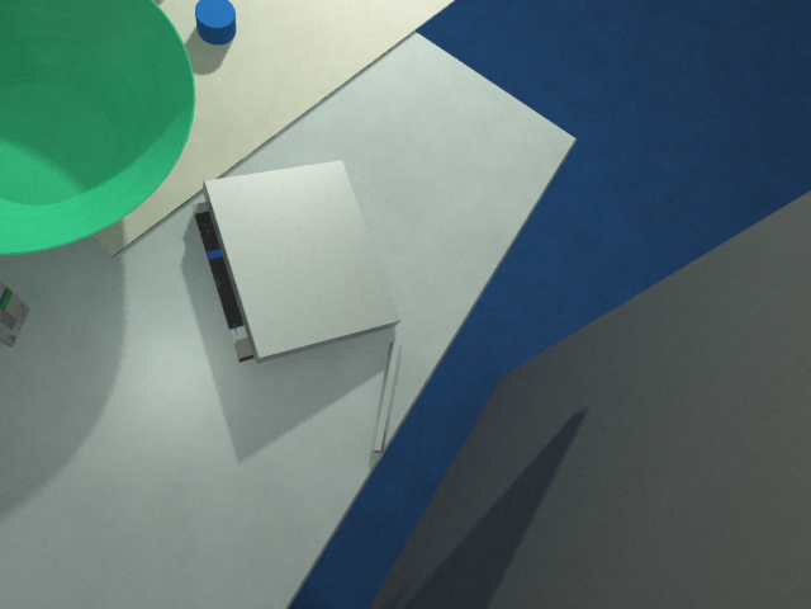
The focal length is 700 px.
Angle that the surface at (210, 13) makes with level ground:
0 degrees
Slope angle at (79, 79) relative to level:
45 degrees
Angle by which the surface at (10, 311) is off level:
90 degrees
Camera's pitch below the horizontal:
69 degrees
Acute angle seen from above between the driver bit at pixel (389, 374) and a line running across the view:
80 degrees
